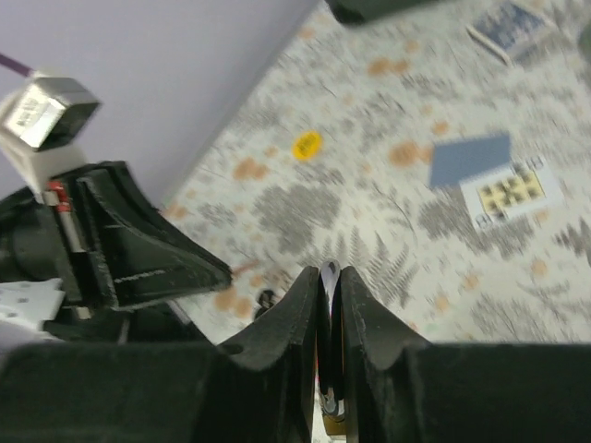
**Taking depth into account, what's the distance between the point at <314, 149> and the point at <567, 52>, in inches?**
about 13.3 in

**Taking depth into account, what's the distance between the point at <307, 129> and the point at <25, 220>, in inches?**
about 16.3 in

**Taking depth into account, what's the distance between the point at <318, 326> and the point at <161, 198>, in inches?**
about 30.2 in

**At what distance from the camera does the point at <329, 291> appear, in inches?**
about 4.9 in

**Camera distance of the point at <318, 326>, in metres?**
about 0.116 m

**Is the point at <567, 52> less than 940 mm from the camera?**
yes

